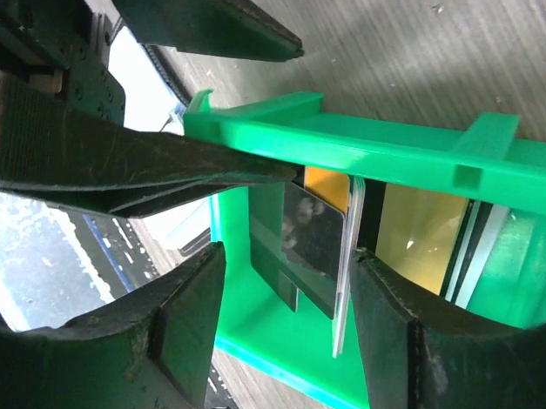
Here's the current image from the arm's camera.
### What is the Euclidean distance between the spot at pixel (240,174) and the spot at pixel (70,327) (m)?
0.085 m.

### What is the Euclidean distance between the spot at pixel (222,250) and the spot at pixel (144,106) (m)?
0.159 m.

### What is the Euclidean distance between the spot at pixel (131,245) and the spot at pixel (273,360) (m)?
0.236 m.

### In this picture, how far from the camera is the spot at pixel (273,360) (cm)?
17.8 cm.

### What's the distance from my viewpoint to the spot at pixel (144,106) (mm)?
263 mm.

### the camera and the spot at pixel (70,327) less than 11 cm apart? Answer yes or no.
Yes.

